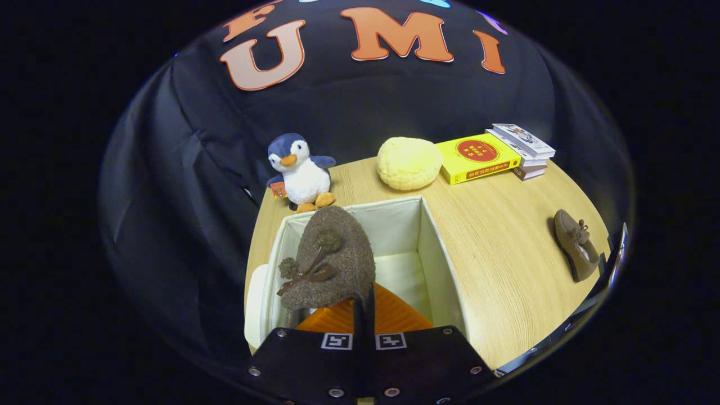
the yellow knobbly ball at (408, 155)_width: 6 inches
